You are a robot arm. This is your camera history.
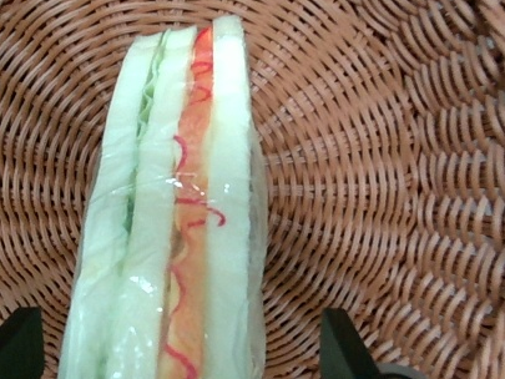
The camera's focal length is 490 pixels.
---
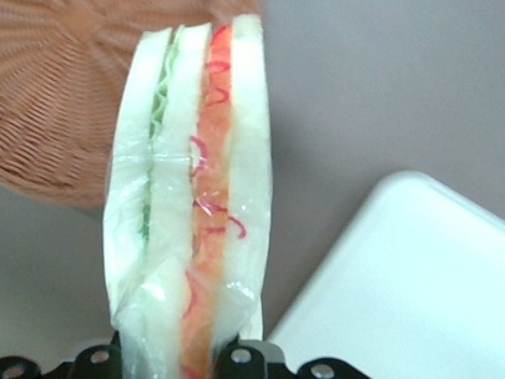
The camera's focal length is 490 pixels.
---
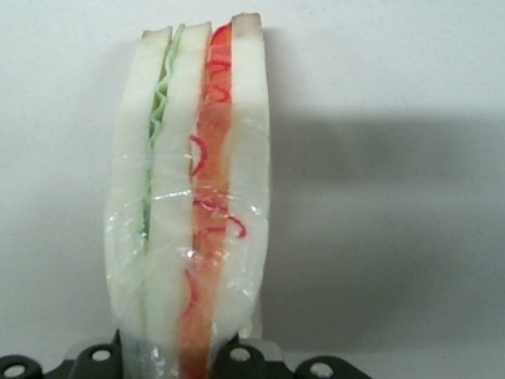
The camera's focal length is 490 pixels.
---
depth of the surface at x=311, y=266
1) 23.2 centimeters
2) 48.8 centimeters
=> 1
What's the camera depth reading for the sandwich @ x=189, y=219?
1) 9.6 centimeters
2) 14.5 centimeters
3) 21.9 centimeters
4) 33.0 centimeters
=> 2
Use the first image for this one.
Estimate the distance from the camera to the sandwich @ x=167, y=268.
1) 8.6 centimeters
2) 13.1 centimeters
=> 2
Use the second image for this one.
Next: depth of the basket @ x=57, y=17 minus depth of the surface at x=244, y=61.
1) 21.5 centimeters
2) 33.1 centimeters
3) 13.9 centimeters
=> 1
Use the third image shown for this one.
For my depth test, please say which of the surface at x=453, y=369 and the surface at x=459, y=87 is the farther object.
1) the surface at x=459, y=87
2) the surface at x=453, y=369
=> 2
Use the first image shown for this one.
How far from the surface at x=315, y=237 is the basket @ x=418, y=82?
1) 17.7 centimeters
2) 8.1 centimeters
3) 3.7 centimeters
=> 2
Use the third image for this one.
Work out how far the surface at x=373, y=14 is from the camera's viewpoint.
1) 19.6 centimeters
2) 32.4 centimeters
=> 1
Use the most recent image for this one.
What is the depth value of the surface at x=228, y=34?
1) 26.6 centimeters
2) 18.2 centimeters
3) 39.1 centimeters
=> 2
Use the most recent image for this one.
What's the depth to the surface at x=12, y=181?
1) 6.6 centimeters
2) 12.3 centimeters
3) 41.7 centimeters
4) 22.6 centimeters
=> 4
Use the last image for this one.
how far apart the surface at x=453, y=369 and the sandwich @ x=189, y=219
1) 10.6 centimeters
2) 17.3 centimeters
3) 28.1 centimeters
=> 2
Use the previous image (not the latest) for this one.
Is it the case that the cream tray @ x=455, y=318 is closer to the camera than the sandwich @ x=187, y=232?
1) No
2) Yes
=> 1
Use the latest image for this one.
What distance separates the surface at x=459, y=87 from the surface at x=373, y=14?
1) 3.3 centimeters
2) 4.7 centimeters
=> 2
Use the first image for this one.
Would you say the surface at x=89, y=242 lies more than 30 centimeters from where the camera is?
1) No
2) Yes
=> 1
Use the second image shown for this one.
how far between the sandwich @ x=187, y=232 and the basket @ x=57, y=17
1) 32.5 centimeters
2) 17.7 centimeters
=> 1
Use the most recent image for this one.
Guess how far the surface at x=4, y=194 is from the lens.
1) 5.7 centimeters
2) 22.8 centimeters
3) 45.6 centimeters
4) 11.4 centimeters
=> 2
